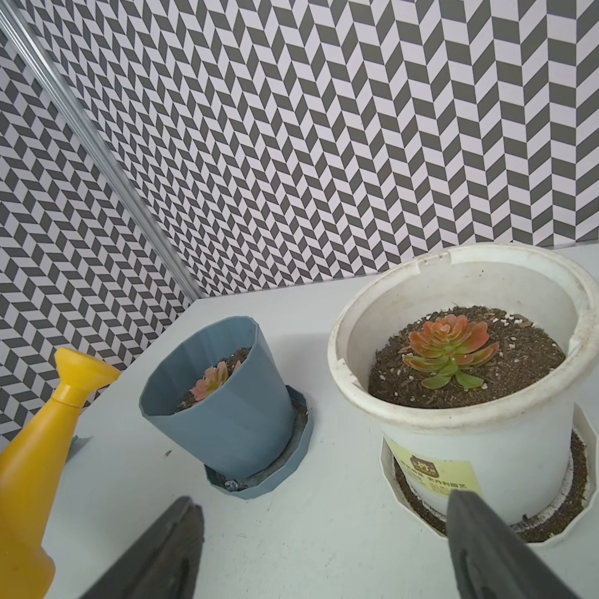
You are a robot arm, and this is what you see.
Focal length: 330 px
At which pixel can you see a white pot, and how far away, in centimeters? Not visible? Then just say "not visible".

(474, 440), 17 cm

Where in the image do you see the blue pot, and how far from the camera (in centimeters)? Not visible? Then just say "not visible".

(232, 414), 30 cm

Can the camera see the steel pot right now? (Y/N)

N.

